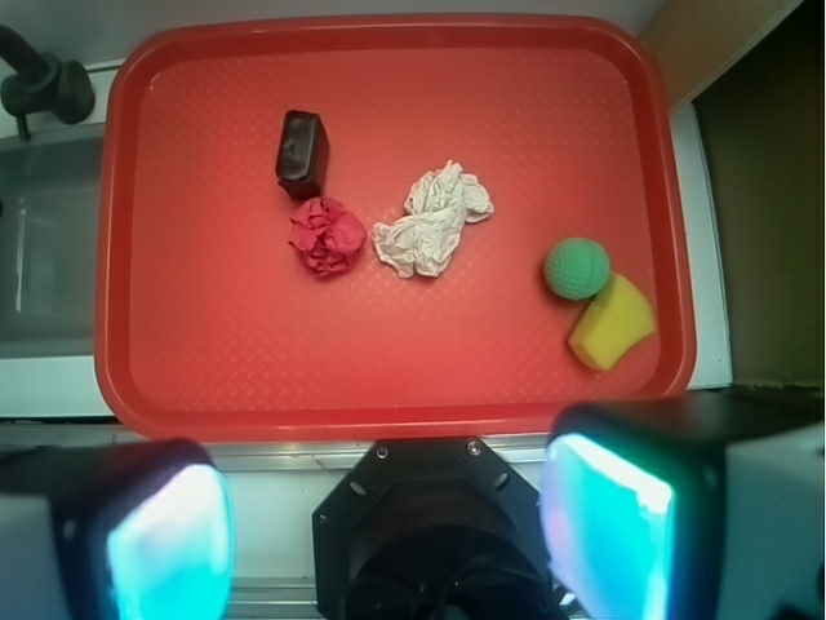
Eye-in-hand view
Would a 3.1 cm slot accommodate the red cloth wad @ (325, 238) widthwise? No
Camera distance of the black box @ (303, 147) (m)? Around 0.274 m
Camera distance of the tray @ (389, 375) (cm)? Around 29.5 cm
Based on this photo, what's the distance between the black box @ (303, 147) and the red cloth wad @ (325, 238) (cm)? Around 6.0 cm
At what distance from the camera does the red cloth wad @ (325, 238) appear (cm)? Around 28.3 cm
